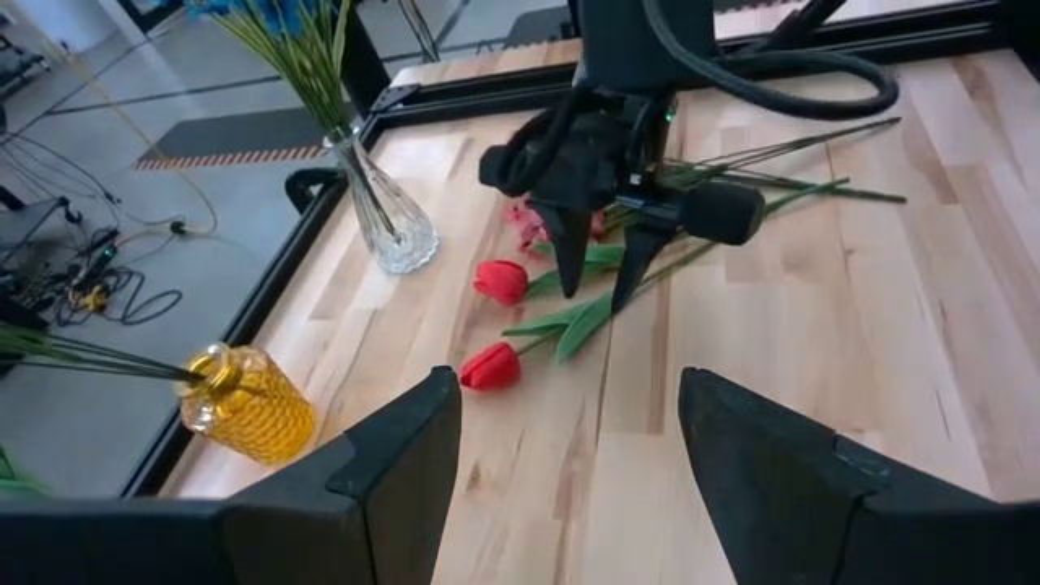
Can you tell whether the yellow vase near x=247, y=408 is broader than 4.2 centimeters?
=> Yes.
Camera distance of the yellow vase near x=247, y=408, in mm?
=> Depth: 380 millimeters.
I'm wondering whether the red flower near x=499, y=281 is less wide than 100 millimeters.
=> Yes.
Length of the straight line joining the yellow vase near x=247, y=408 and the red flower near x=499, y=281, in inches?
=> 8.4 inches or so.
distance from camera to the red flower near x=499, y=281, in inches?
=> 17.7 inches from the camera.
